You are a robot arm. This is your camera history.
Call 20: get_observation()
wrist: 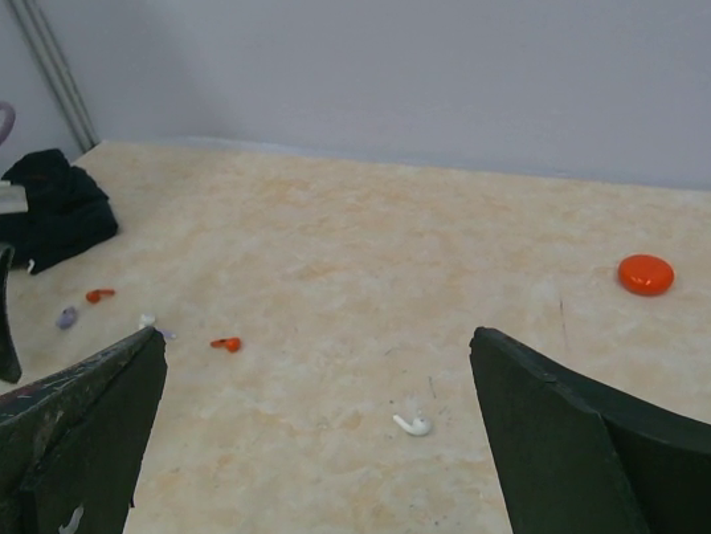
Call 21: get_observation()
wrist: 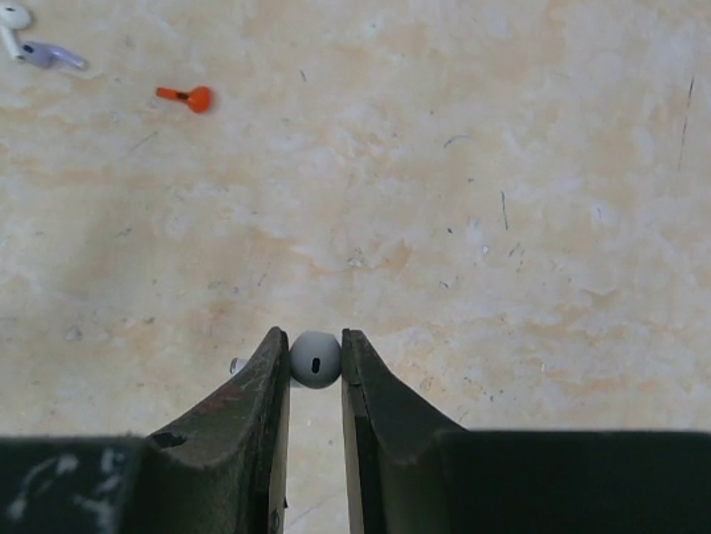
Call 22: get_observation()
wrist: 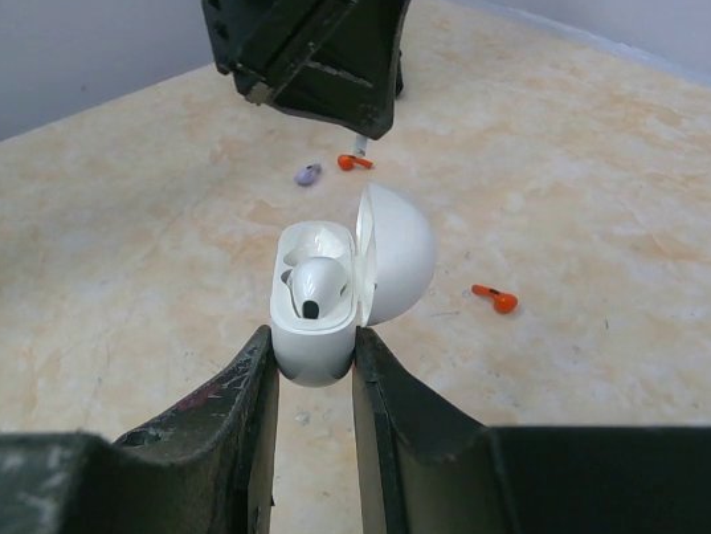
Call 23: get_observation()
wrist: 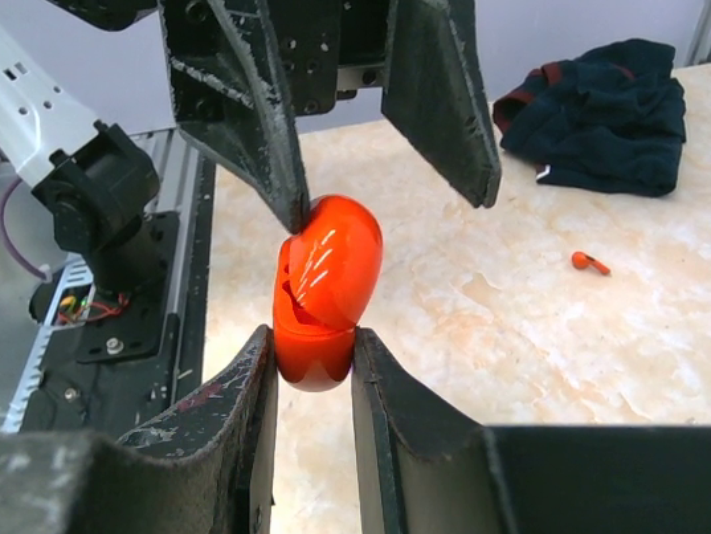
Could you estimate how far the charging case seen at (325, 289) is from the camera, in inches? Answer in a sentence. That's 4.6 inches.
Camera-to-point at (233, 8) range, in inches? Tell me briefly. Close to 5.0 inches.
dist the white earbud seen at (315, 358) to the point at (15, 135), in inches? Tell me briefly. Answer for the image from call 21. Roughly 10.2 inches in a straight line.
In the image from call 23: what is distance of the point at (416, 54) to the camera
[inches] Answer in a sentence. Its depth is about 6.5 inches.
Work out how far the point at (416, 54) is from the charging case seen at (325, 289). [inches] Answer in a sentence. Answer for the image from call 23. That's roughly 3.6 inches.
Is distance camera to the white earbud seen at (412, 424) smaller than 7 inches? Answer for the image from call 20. No
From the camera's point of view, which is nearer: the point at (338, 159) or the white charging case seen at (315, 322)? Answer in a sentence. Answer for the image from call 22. The white charging case seen at (315, 322) is closer to the camera.
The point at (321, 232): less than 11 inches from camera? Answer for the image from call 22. Yes
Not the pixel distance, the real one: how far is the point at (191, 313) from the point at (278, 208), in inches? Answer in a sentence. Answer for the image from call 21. They're about 3.2 inches apart.
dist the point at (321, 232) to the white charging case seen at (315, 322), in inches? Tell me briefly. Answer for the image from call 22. Straight line: 1.3 inches.
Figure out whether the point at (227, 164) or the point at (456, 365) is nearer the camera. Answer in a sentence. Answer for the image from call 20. The point at (456, 365) is closest.
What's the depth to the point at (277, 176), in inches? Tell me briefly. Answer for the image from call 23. Looks like 5.0 inches.
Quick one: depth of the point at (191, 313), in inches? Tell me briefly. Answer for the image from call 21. Somewhere near 11.9 inches.
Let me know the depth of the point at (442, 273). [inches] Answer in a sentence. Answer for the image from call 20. I'd estimate 22.6 inches.
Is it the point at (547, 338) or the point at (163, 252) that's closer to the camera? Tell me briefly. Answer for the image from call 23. Closer: the point at (547, 338)
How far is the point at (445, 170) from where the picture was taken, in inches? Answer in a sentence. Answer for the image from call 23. The camera is 6.4 inches from the point at (445, 170).
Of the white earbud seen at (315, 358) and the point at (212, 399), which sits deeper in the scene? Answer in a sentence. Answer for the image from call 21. The white earbud seen at (315, 358) sits farther back.
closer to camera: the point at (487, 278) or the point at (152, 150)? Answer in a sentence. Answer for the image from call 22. The nearer one is the point at (487, 278).
